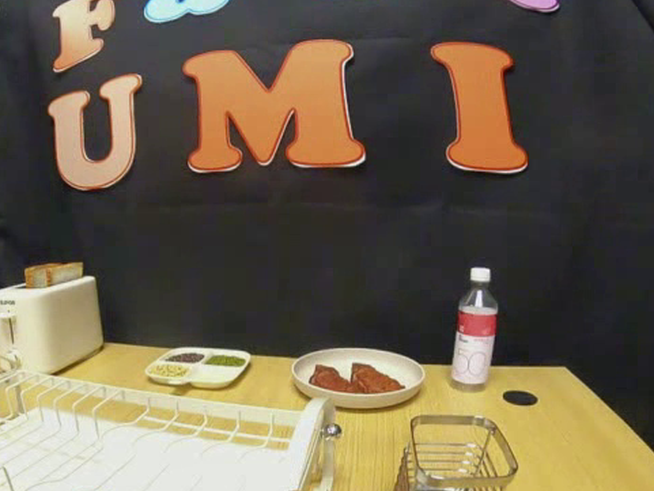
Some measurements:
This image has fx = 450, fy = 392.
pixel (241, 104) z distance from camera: 857 millimeters
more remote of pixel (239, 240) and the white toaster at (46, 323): Pixel (239, 240)
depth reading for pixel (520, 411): 519 millimeters
